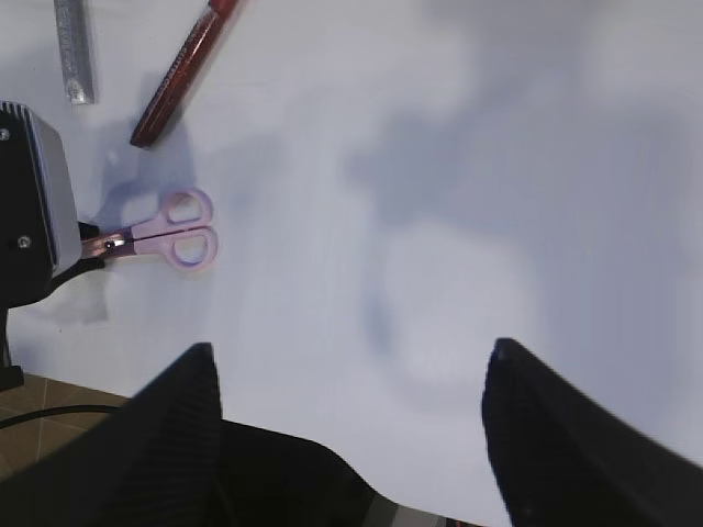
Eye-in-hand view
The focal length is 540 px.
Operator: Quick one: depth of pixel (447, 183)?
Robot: 30.5 centimeters
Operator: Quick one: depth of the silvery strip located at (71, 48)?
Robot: 35.3 centimeters
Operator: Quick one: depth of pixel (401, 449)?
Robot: 31.2 centimeters
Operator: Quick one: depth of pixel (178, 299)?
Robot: 34.6 centimeters
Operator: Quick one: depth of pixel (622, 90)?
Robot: 28.4 centimeters
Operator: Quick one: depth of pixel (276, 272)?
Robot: 33.0 centimeters
